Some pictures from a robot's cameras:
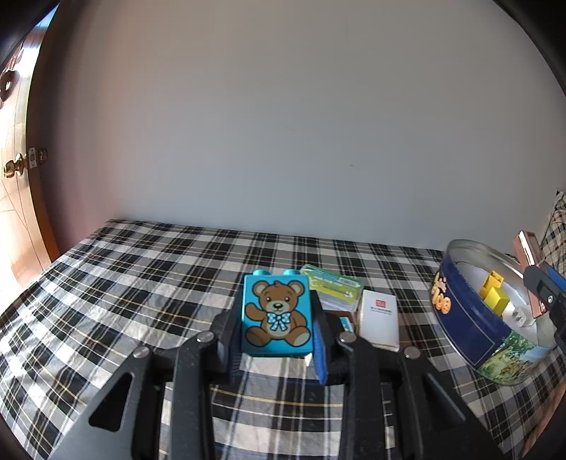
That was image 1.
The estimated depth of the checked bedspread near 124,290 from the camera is 22.2 cm.
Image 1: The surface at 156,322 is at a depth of 19.1 cm.
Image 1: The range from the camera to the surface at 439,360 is 15.4 cm.
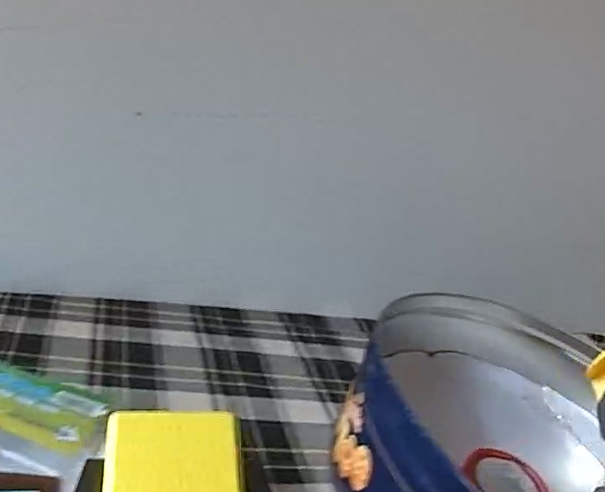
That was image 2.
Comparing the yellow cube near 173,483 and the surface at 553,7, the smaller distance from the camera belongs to the yellow cube near 173,483.
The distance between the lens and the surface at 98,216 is 34.1 cm.
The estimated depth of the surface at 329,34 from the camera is 35.4 cm.
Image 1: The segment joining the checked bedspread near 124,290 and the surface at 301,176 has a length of 31.8 cm.
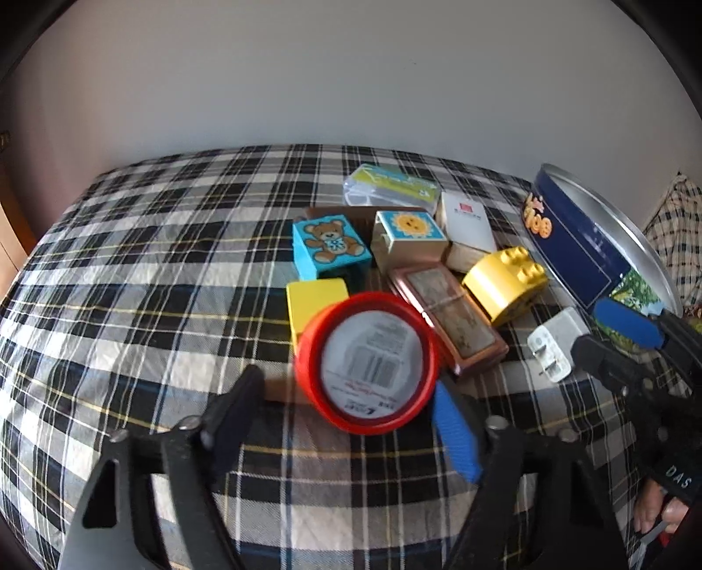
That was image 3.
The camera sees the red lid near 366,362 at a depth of 9.5 cm.
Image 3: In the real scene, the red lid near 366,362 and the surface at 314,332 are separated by 2.2 cm, point to point.
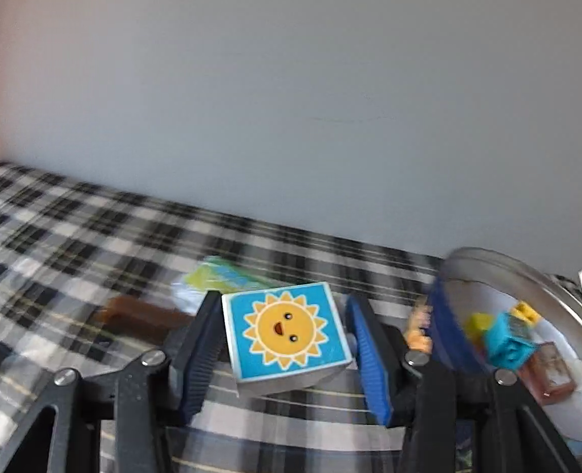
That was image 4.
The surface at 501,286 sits 33.3 cm from the camera.
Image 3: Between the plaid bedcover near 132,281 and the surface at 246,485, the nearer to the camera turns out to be the surface at 246,485.
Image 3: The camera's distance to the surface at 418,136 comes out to 32.0 cm.
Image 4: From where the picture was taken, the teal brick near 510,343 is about 19.5 cm away.
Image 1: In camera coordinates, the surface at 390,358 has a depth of 6.6 cm.
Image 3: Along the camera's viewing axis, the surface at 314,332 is 9.1 cm out.
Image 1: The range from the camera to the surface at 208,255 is 31.5 cm.
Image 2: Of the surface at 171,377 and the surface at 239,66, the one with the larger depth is the surface at 239,66.
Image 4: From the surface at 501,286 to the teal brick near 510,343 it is 16.9 cm.
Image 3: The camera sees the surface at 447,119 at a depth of 29.5 cm.
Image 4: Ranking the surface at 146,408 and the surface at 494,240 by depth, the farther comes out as the surface at 494,240.
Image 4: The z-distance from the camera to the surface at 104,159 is 34.7 cm.
